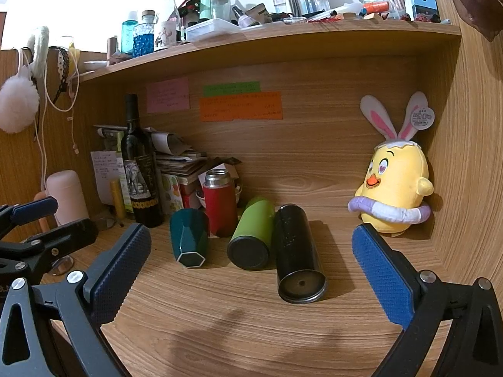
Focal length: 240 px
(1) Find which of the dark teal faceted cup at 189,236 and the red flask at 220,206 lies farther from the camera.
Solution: the red flask
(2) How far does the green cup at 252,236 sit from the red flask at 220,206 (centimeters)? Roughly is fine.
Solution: 12 cm
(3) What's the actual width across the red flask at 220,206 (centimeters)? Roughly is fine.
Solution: 6 cm
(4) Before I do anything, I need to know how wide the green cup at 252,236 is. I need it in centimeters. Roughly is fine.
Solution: 6 cm
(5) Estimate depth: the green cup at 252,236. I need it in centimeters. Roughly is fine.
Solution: 34 cm
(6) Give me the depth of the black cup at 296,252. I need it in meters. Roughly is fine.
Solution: 0.30 m
